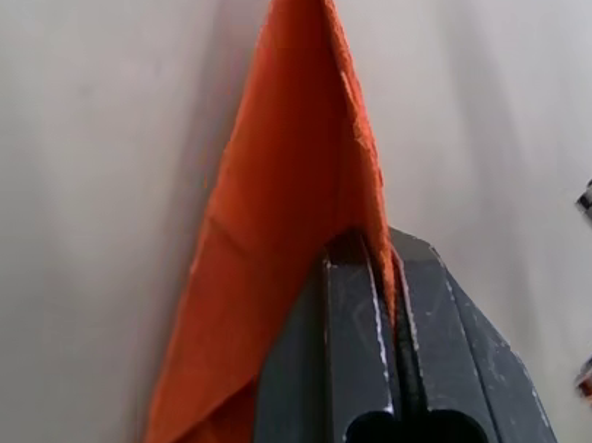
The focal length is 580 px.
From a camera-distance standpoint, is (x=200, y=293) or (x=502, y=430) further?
(x=200, y=293)

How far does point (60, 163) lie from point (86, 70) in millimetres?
17

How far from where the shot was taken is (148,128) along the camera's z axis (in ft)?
0.33

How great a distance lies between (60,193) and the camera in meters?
0.09

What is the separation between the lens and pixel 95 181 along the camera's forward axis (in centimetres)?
9.1

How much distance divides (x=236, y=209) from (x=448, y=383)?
0.05m

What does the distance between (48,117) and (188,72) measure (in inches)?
1.10

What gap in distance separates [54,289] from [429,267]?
5.2cm

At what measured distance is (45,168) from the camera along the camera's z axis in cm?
8.7

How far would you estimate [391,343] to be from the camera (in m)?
0.07

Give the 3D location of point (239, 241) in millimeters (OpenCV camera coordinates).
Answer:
(-9, 3, 99)

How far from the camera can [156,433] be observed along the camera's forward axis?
3.33 inches

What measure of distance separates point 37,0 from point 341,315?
0.224 ft

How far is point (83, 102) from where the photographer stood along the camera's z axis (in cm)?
9.3

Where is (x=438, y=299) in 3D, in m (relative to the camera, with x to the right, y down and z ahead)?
(0.017, 0.009, 0.070)

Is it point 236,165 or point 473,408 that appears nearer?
point 473,408

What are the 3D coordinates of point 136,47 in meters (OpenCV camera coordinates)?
(-0.027, -0.030, 0.101)

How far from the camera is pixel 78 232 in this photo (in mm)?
88

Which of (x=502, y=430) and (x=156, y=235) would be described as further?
(x=156, y=235)

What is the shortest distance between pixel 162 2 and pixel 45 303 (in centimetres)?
5.8

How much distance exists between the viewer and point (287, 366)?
6.5cm
